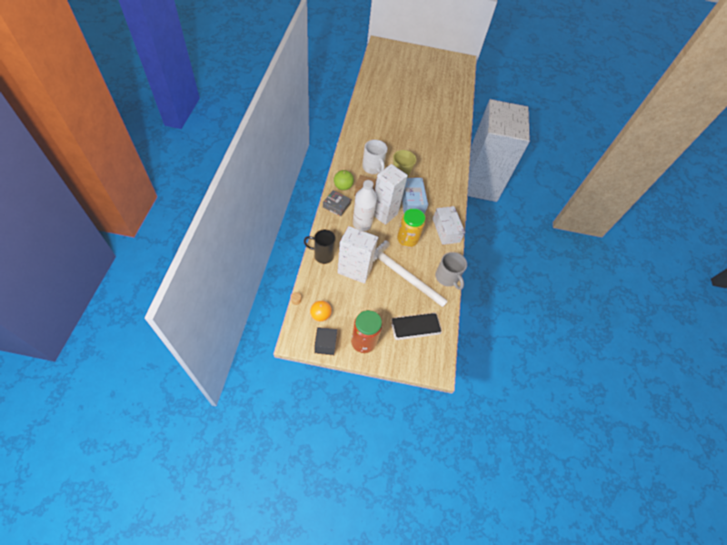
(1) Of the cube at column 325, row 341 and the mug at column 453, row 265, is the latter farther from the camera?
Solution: yes
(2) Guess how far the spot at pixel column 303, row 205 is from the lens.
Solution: about 8.6 ft
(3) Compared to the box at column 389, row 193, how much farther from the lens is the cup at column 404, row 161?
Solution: about 0.8 ft
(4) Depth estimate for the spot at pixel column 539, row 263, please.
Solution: about 8.4 ft
